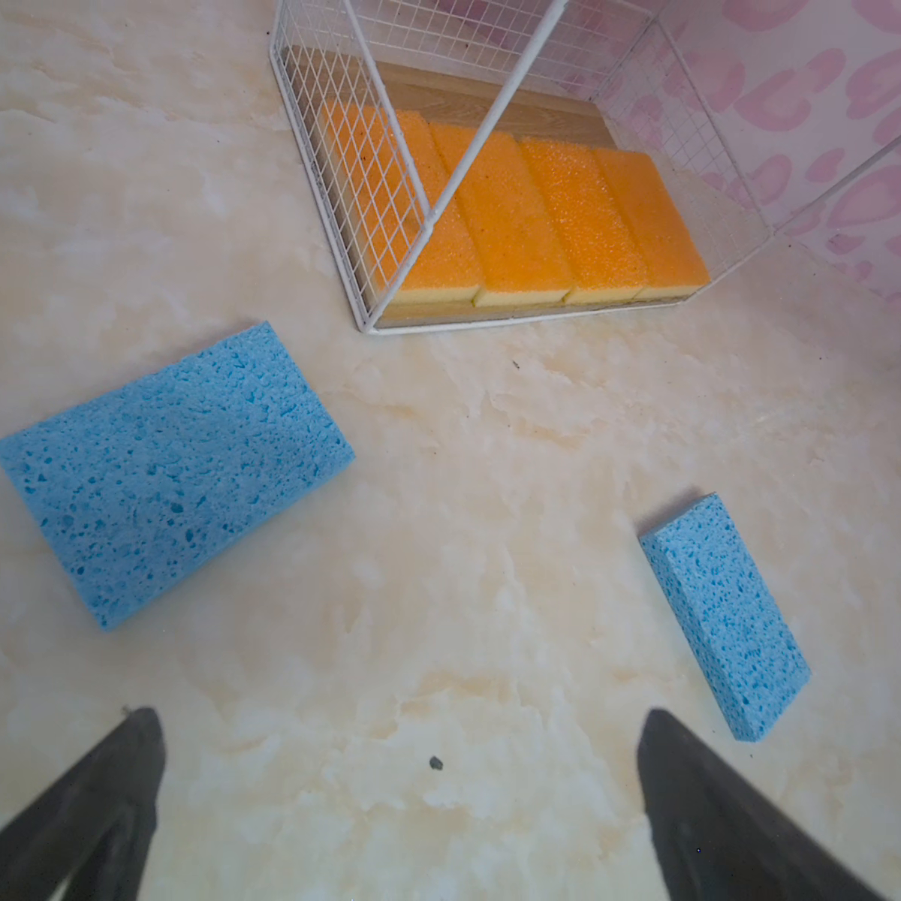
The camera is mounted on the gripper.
Would `dist(the blue sponge at [157, 471]) > dist(the orange sponge at [648, 208])` evaluate to true, with dist measured from the camera? -> no
If tape were laid horizontally from the left edge of the picture, which would it reach using less tape, the orange sponge at [648, 208] or the blue sponge at [157, 471]? -> the blue sponge
If the blue sponge at [157, 471] were pushed directly away from the centre of the photo, which way would it move in the image, right or left? -> left
Measuring x from the photo's centre, increasing to the left, is the orange sponge at [648, 208]'s horizontal error positive or negative? -> negative
